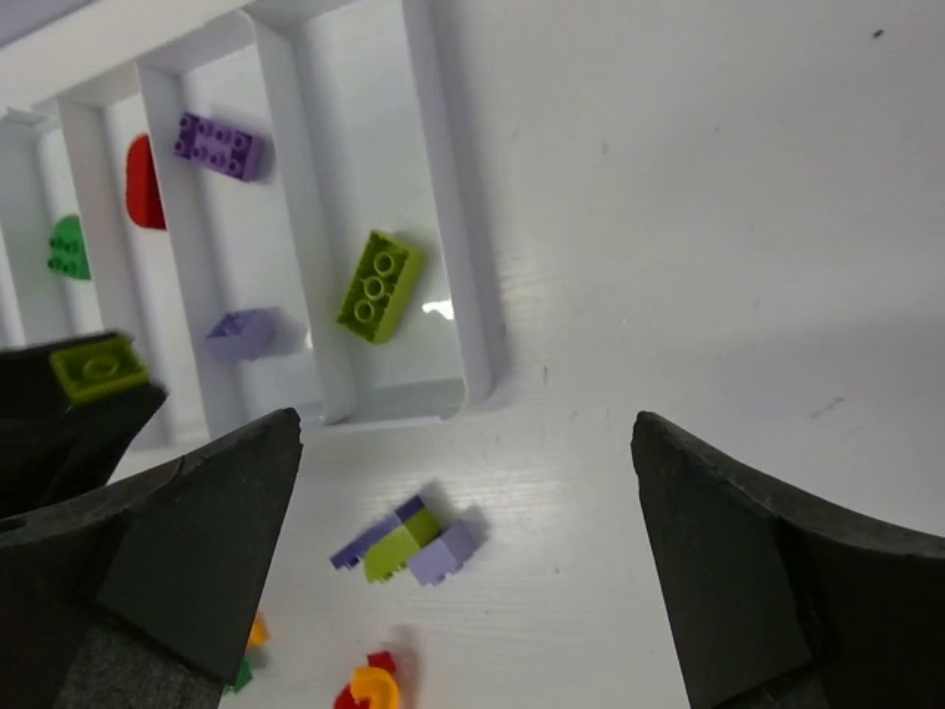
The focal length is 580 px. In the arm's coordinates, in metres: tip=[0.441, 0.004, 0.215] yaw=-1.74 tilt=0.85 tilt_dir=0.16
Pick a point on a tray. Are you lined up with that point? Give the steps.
Tray: pixel (451, 222)
Going straight down, the gripper lands at: (598, 357)
Gap right in the picture ≈ -0.083 m
Gap up in the picture ≈ 0.078 m
Picture right, in the arm's axes = (cos(yaw), sin(yaw)) = (cos(-1.74), sin(-1.74)) = (-0.168, -0.986)
Picture up, in the arm's axes = (-sin(yaw), cos(yaw)) = (0.986, -0.168)
Move = gap right · picture right + gap up · picture up = -0.083 · (-0.168, -0.986) + 0.078 · (0.986, -0.168) = (0.091, 0.069) m
Target = tip + move = (0.441, 0.004) + (0.091, 0.069) = (0.532, 0.073) m
Distance to move = √(0.091² + 0.069²) = 0.114 m
Lined up (within 0.02 m)? 0.114 ≥ 0.02, so no
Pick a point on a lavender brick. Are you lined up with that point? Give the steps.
Lavender brick: pixel (239, 334)
Going straight down, the gripper lands at: (598, 357)
Gap right in the picture ≈ -0.225 m
Gap up in the picture ≈ 0.011 m
Picture right, in the arm's axes = (cos(yaw), sin(yaw)) = (cos(-1.74), sin(-1.74)) = (-0.168, -0.986)
Picture up, in the arm's axes = (-sin(yaw), cos(yaw)) = (0.986, -0.168)
Move = gap right · picture right + gap up · picture up = -0.225 · (-0.168, -0.986) + 0.011 · (0.986, -0.168) = (0.049, 0.220) m
Target = tip + move = (0.441, 0.004) + (0.049, 0.220) = (0.490, 0.224) m
Distance to move = √(0.049² + 0.220²) = 0.225 m
Lined up (within 0.02 m)? 0.225 ≥ 0.02, so no
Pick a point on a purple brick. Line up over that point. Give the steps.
Purple brick: pixel (219, 145)
Going straight down, the gripper lands at: (598, 357)
Gap right in the picture ≈ -0.246 m
Gap up in the picture ≈ 0.136 m
Picture right, in the arm's axes = (cos(yaw), sin(yaw)) = (cos(-1.74), sin(-1.74)) = (-0.168, -0.986)
Picture up, in the arm's axes = (-sin(yaw), cos(yaw)) = (0.986, -0.168)
Move = gap right · picture right + gap up · picture up = -0.246 · (-0.168, -0.986) + 0.136 · (0.986, -0.168) = (0.175, 0.220) m
Target = tip + move = (0.441, 0.004) + (0.175, 0.220) = (0.616, 0.224) m
Distance to move = √(0.175² + 0.220²) = 0.281 m
Lined up before moving (within 0.02 m)? 0.281 ≥ 0.02, so no
